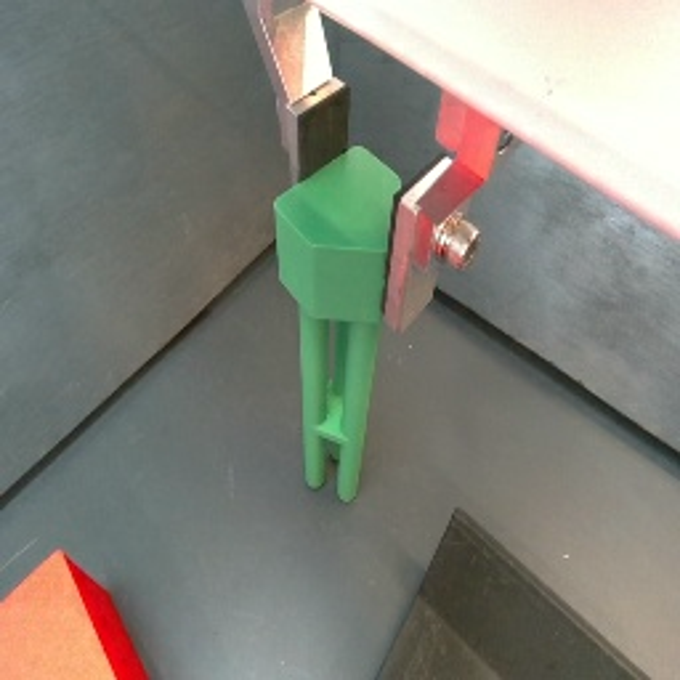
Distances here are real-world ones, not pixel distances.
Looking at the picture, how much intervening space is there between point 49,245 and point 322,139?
8.01 inches

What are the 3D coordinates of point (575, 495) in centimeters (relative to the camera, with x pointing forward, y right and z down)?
(24.3, 14.3, 6.7)

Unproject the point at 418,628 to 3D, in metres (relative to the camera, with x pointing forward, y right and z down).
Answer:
(0.204, 0.043, 0.106)

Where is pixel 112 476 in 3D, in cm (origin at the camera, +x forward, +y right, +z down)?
(25.3, -13.4, 6.2)

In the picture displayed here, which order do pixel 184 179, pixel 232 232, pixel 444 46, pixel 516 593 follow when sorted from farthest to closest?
1. pixel 232 232
2. pixel 184 179
3. pixel 516 593
4. pixel 444 46

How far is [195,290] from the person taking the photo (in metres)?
0.307

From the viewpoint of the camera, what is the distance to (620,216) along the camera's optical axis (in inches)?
10.21

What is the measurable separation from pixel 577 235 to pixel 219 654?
0.929 ft

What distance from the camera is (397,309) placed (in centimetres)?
13.0

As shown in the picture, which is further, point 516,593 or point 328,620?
point 328,620

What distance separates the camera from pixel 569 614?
17.8cm

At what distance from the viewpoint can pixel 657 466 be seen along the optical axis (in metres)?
0.251

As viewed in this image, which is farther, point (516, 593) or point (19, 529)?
point (19, 529)

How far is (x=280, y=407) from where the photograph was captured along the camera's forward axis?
0.276 metres

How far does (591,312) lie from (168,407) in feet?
0.919

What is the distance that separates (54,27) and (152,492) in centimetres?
22.6

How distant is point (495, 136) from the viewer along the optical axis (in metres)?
0.096

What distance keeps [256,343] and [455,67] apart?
0.244m

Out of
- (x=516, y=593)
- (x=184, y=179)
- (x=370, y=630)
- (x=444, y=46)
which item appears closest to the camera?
(x=444, y=46)

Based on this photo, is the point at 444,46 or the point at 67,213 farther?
the point at 67,213

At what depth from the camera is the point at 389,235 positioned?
0.123 meters

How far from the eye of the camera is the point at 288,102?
0.134 meters

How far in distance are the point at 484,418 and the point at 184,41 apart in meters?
0.292
